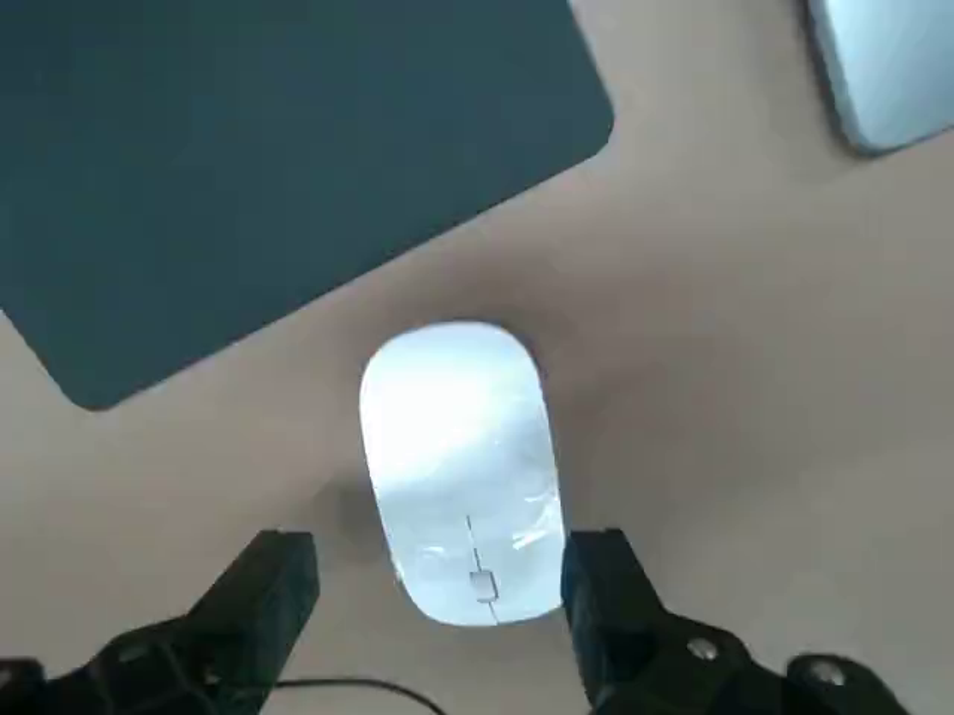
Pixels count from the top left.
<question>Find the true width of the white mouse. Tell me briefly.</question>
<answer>Probably around 5.7 centimeters.</answer>
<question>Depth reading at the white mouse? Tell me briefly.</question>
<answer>Roughly 17.5 centimeters from the viewpoint.</answer>
